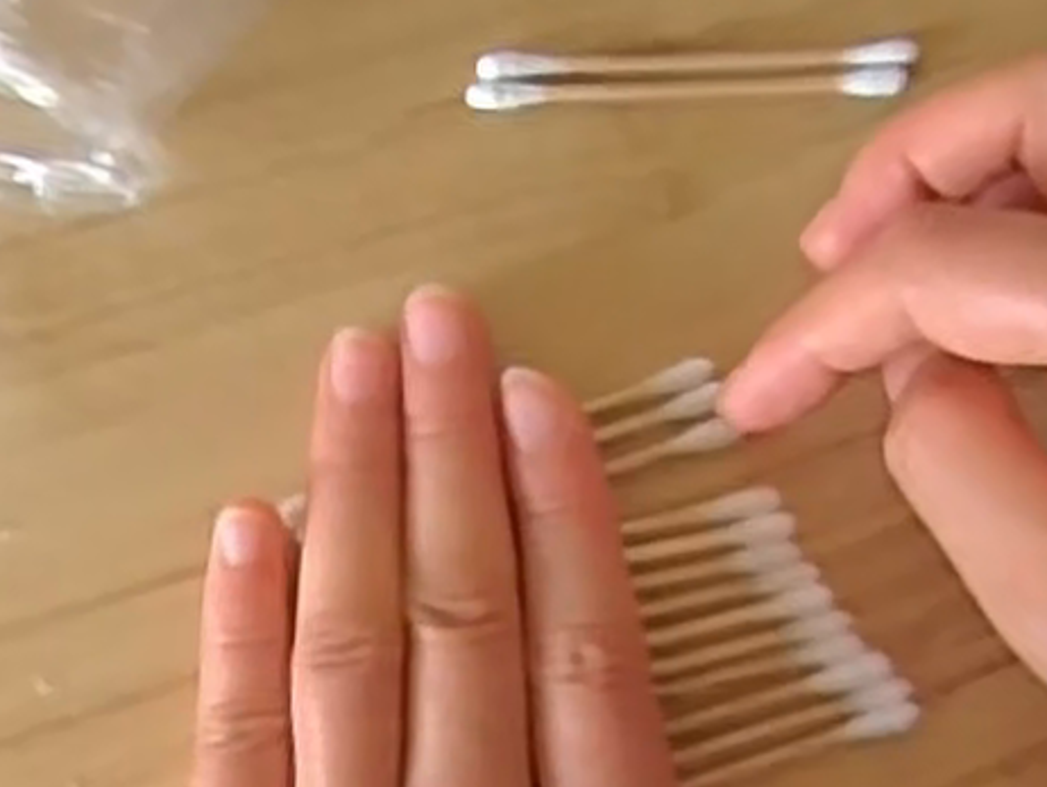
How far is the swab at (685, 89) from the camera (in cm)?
29.1
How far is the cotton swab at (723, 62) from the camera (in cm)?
29.1
